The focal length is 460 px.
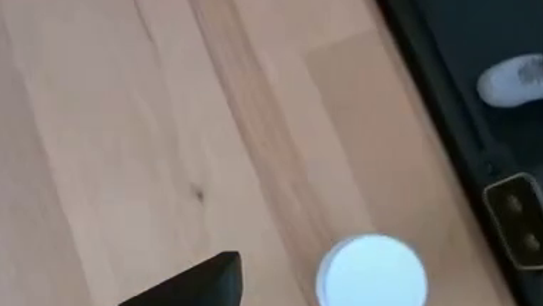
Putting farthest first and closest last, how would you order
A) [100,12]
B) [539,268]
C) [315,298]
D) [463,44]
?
[100,12]
[463,44]
[315,298]
[539,268]

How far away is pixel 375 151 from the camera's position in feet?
0.784

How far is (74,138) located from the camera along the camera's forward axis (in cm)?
25.1

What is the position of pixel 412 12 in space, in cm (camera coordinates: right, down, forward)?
(7.9, -7.8, 25.4)

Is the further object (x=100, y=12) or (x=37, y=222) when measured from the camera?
(x=100, y=12)

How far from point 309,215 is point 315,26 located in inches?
4.17

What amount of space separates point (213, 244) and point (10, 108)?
126 mm

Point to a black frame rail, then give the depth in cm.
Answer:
(473, 145), 22.5 cm

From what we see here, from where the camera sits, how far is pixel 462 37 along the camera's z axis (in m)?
0.249

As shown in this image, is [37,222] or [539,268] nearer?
[539,268]

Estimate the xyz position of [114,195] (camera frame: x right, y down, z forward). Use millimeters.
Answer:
(-77, 22, 241)

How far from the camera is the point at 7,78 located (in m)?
0.262

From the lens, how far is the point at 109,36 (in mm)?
266

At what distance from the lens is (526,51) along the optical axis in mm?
244

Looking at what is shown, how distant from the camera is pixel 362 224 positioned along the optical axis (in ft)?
0.751

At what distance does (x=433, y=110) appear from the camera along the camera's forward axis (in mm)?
239

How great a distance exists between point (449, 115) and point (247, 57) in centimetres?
11.2

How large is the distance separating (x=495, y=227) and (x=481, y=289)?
3.3 centimetres
